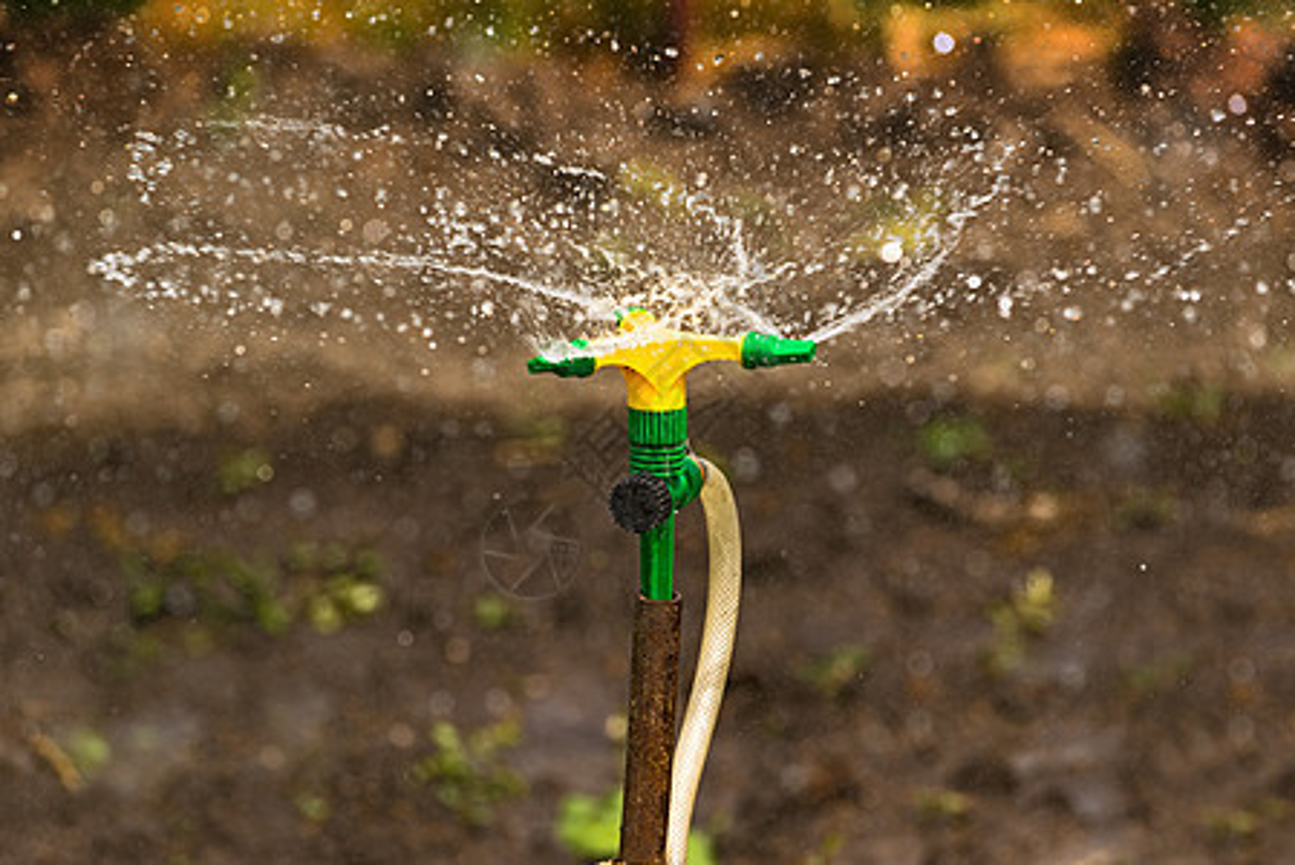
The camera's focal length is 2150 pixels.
- camera-to-plastic sprinkler joint at <661, 422> distance (m): 1.2
